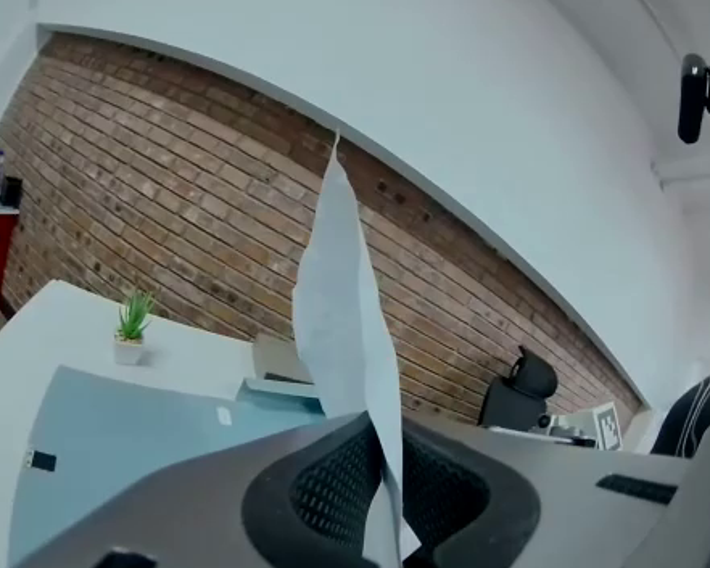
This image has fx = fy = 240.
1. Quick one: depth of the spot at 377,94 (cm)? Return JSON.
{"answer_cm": 61.7}
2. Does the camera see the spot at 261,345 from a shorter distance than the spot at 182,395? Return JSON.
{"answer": false}
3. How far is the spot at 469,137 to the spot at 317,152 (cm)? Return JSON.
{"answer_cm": 49.1}
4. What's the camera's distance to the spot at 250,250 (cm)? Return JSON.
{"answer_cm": 74.8}
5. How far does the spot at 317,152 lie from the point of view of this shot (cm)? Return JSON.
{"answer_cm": 74.5}
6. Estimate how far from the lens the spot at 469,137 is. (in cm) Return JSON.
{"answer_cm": 66.7}
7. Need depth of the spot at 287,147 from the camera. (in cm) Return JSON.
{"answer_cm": 73.0}
